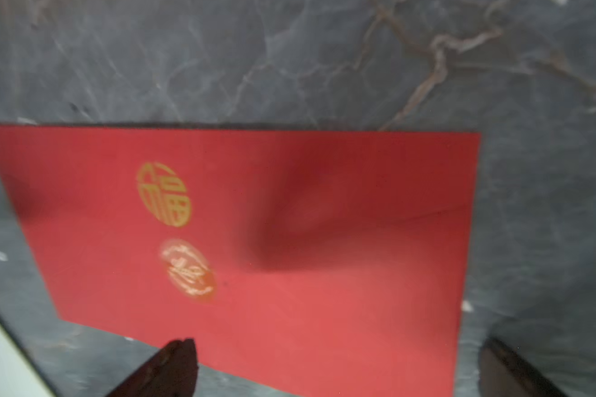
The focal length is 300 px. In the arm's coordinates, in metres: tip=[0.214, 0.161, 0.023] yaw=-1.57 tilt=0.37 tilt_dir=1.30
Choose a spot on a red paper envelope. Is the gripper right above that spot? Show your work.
Red paper envelope: at (282, 247)
Spot straight below the gripper: (357, 320)
Gap right in the picture ≈ -0.028 m
Gap up in the picture ≈ 0.023 m
Picture right, in the arm's axes = (cos(yaw), sin(yaw)) = (cos(-1.57), sin(-1.57)) = (0.001, -1.000)
Picture up, in the arm's axes = (-sin(yaw), cos(yaw)) = (1.000, 0.001)
Move = gap right × picture right + gap up × picture up = -0.028 × (0.001, -1.000) + 0.023 × (1.000, 0.001) = (0.023, 0.028) m
Goal = tip + move = (0.214, 0.161) + (0.023, 0.028) = (0.237, 0.189) m
Distance to move = √(0.023² + 0.028²) = 0.036 m
Lined up (within 0.02 m)? 0.036 ≥ 0.02, so no
